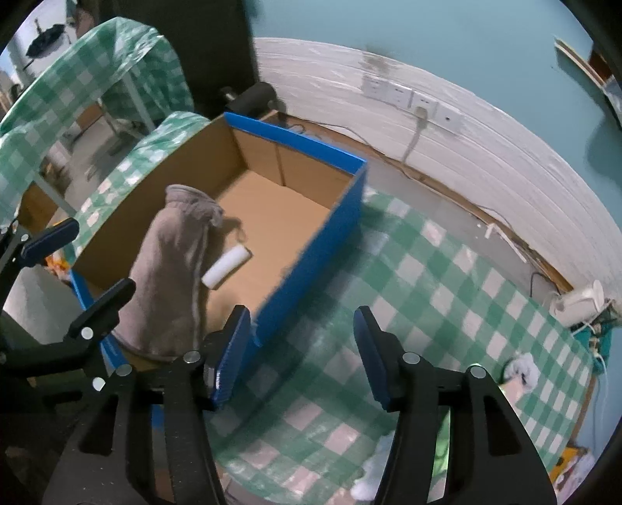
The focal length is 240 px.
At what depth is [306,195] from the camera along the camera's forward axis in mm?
335

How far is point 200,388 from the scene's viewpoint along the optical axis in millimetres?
63

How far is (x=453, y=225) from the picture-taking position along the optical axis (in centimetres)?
71.8

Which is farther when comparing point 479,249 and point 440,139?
point 479,249

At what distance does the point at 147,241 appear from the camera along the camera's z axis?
0.738ft

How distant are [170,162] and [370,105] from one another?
27.86 inches

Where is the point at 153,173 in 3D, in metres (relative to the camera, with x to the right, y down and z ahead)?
(-0.185, -0.098, 0.250)

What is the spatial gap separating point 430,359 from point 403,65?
73.5 centimetres

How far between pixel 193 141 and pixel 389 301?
0.321 meters

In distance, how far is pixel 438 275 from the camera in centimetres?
26.7

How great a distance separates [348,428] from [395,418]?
0.057 metres

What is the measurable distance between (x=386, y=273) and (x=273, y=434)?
223 mm

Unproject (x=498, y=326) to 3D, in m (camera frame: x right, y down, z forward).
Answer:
(0.272, 0.103, 0.234)

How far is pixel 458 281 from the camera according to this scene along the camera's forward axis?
10.33 inches

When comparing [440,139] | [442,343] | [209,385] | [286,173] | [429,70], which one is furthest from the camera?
[440,139]

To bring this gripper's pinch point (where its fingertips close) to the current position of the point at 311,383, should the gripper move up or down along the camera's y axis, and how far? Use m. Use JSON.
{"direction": "down", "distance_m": 0.100}

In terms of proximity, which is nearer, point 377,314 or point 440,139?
point 377,314

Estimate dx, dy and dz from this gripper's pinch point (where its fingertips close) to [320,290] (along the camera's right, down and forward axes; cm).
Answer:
(2.1, 0.8, 14.2)

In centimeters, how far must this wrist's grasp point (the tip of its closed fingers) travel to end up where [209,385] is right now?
7.2

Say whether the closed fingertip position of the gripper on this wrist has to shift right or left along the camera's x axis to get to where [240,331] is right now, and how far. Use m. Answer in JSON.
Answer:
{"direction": "left", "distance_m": 0.027}

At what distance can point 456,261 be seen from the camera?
26.8cm

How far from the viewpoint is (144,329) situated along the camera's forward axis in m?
0.194

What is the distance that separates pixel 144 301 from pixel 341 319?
0.206 meters

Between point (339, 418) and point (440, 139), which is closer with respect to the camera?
point (339, 418)

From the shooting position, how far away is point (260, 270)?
296 millimetres

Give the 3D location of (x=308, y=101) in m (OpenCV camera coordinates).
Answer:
(0.029, -0.608, 0.834)

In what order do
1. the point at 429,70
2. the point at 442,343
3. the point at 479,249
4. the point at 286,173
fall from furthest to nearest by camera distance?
the point at 479,249 > the point at 429,70 > the point at 286,173 > the point at 442,343
